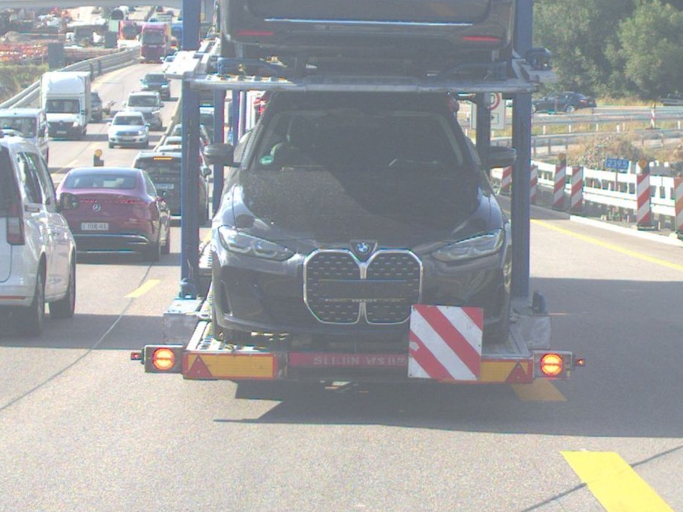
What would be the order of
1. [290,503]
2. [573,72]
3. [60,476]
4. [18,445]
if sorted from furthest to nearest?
[573,72]
[18,445]
[60,476]
[290,503]

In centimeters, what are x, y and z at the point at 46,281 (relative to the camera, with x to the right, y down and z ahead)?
(-254, 22, 2178)

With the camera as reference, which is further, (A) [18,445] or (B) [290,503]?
(A) [18,445]

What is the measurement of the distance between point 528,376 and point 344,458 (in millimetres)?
2057

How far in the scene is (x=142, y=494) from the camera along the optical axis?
38.1 feet

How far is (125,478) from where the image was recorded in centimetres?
1221

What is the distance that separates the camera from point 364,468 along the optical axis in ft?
41.7

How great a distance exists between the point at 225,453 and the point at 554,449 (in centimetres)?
199

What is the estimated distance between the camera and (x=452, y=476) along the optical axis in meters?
12.4

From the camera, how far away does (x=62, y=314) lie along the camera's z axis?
73.8 ft

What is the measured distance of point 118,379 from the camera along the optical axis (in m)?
17.8

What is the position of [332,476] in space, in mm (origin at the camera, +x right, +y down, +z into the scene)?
(-46, 1067, 12311)

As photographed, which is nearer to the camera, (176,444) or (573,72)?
(176,444)

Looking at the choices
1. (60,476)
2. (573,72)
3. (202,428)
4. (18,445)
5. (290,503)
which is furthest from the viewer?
(573,72)

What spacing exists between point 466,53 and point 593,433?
2992 mm

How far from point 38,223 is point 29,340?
3.29 ft

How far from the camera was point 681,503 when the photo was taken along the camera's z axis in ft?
37.7

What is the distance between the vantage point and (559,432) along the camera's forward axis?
47.7 feet

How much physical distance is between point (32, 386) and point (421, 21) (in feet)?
12.8

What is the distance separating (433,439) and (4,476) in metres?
3.01

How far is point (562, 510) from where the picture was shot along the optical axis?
11233 mm

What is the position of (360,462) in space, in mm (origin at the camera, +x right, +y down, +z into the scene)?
(93, 1034, 12756)

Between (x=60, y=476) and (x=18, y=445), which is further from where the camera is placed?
(x=18, y=445)
